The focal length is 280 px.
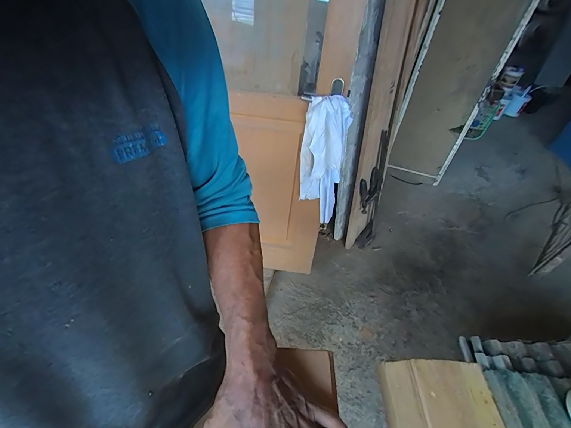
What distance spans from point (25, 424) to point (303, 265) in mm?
1213

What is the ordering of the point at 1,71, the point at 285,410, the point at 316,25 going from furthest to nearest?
the point at 316,25
the point at 285,410
the point at 1,71

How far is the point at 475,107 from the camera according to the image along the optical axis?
1.641 metres

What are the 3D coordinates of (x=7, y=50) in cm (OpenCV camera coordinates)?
(-12.4, -7.3, 12.3)

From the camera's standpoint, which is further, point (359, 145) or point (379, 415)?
point (359, 145)

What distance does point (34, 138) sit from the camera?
139 mm

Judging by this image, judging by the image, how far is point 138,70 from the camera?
0.567ft

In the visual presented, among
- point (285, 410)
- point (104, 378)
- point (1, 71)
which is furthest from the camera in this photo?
point (285, 410)

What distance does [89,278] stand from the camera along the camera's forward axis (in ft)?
0.621

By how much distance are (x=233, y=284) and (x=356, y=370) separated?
1103mm

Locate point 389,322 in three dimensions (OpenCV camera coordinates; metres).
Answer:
(0.512, 0.538, 1.364)

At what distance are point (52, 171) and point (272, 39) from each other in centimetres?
99.5

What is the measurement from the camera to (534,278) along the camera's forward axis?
1.609m

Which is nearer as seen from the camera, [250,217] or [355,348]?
[250,217]

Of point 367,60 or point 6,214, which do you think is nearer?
point 6,214

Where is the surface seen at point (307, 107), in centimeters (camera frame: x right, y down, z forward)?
(7.9, -37.7, 97.5)

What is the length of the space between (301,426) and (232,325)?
12.5 centimetres

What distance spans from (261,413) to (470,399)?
26.6cm

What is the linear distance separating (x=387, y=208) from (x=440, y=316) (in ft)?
2.459

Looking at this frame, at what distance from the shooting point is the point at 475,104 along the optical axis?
5.379 feet

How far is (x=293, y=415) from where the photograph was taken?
0.288 meters

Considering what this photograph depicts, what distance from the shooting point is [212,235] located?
1.125 feet

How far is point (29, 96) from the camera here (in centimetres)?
13.3
